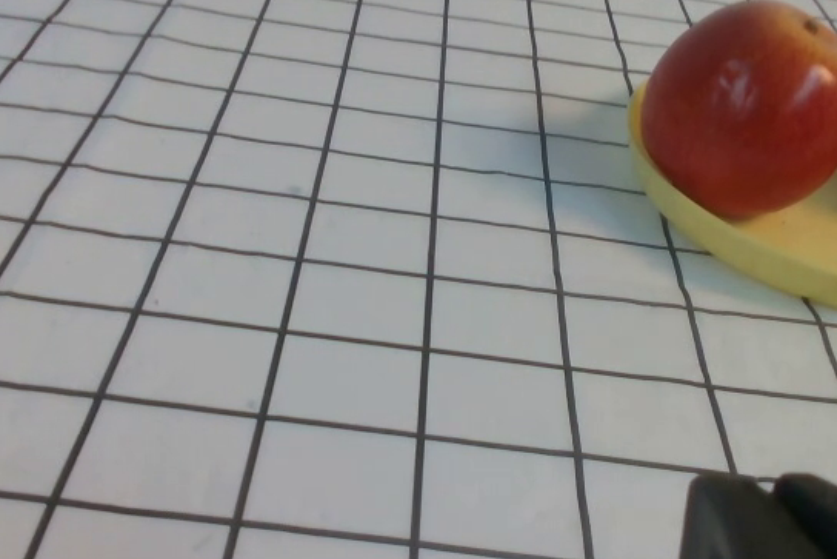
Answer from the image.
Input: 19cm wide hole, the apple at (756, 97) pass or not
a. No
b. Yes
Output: b. Yes
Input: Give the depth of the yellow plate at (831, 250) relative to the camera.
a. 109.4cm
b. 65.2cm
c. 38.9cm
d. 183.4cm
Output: c. 38.9cm
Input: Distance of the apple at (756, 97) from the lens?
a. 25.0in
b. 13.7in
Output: b. 13.7in
